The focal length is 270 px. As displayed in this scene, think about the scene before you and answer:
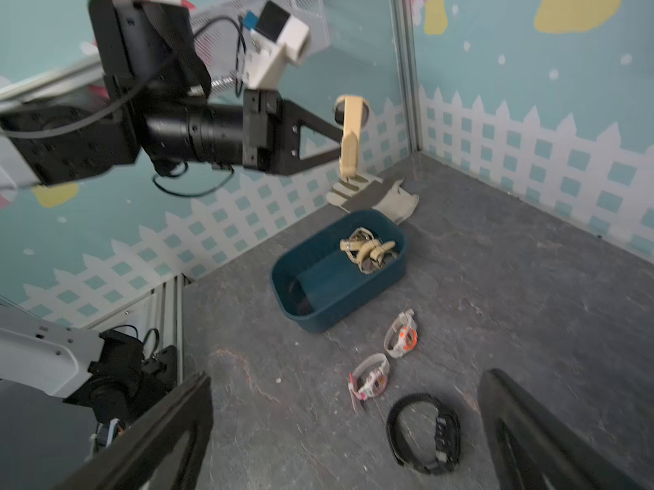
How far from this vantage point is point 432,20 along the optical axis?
0.574 m

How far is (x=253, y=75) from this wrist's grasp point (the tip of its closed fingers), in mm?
272

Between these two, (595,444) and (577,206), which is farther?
(577,206)

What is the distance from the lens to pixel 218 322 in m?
0.572

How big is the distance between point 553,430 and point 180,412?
0.099m

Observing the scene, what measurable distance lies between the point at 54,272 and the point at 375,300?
0.674 metres

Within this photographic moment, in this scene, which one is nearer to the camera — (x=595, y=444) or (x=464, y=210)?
(x=595, y=444)

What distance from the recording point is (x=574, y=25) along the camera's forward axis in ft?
1.194

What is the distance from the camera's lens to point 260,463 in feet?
1.235

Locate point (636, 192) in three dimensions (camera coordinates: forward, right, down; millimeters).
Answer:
(386, 475, -75)

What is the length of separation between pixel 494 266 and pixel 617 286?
6.19 inches

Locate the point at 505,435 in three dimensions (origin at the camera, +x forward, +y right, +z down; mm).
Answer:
(82, 55, 54)

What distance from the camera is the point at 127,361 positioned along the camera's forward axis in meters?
0.404

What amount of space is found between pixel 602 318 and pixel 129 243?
87.3 centimetres

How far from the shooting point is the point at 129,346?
0.420m

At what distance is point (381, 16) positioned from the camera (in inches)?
23.93

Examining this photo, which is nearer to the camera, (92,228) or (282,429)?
(282,429)

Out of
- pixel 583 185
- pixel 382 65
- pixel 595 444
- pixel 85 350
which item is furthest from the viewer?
pixel 382 65

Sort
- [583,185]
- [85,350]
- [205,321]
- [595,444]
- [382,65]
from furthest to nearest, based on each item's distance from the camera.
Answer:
[382,65]
[205,321]
[583,185]
[85,350]
[595,444]

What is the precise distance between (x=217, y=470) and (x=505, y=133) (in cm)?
73.7

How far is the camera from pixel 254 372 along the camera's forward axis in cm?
46.9

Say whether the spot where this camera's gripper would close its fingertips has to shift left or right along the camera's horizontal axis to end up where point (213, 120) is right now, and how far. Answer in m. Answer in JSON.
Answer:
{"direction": "left", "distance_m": 0.116}

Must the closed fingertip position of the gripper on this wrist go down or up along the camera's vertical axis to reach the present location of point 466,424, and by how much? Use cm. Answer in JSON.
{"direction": "down", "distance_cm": 15.5}

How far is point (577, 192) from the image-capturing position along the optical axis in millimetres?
464

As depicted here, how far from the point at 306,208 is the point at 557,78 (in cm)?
58.6

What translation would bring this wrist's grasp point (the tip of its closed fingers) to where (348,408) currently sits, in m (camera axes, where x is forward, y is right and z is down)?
(0.289, 0.024, 0.163)

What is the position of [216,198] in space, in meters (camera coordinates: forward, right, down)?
(0.670, -0.261, -0.104)
